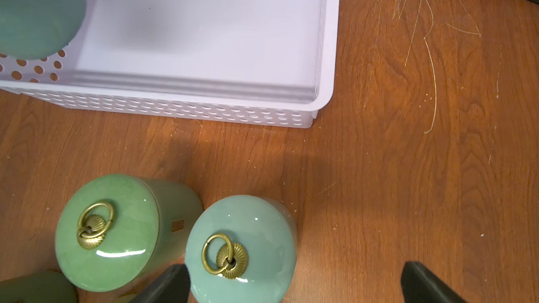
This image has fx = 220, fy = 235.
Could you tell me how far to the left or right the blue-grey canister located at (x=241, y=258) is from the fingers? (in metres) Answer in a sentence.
The lateral move that lines the hand up with the blue-grey canister located at (x=241, y=258) is 0.038 m left.
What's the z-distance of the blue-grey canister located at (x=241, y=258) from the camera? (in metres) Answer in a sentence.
The blue-grey canister located at (x=241, y=258) lies at roughly 0.148 m from the camera.
